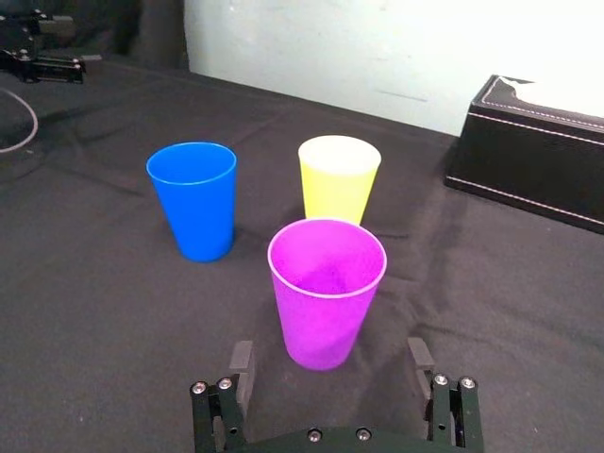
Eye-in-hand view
Is it the spot at <261, 215> or the blue cup at <194, 198> that's closer to the camera?
Answer: The blue cup at <194, 198> is in front.
Quick one: depth of the lime cup at <338, 177>?
Answer: It's about 26.8 centimetres away.
Which is the more faraway one, the spot at <103, 45> or the spot at <480, 44>?
Answer: The spot at <103, 45> sits farther back.
what depth is the spot at <462, 344> at
Answer: Somewhere near 25.7 centimetres.
Does the spot at <49, 138> fall at a range of less than 30 centimetres from the camera?
Answer: no
Which sits in front relative to the camera, the spot at <418, 184> or the spot at <408, 142>?
Answer: That's the spot at <418, 184>.
Measure the blue cup at <194, 198> to the lime cup at <338, 177>, straight line.
Answer: About 10.2 centimetres apart.
